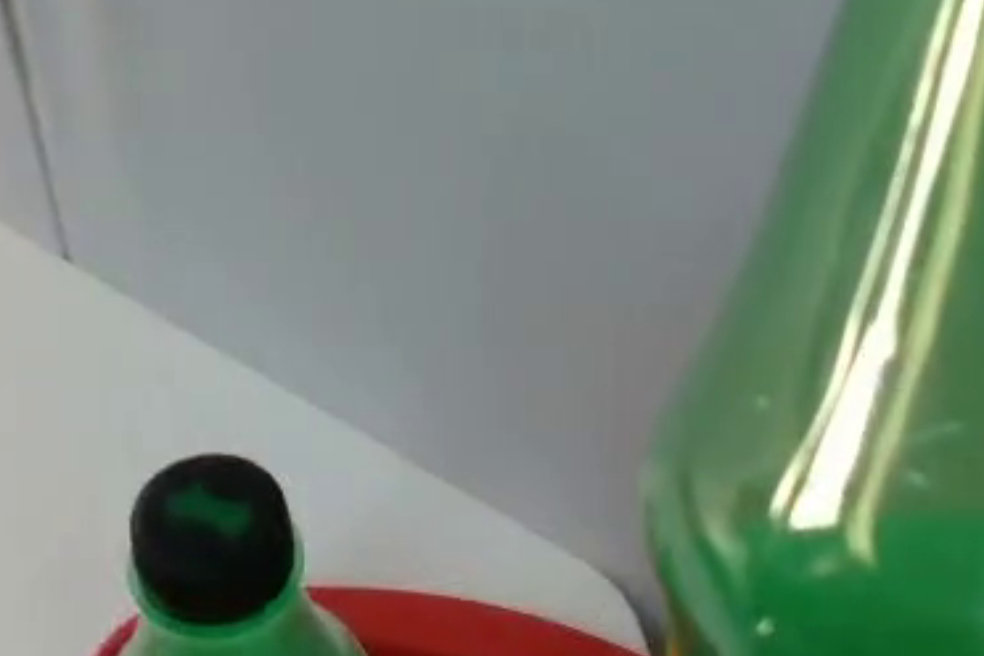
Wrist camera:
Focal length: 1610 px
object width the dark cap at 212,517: 1.1 in.
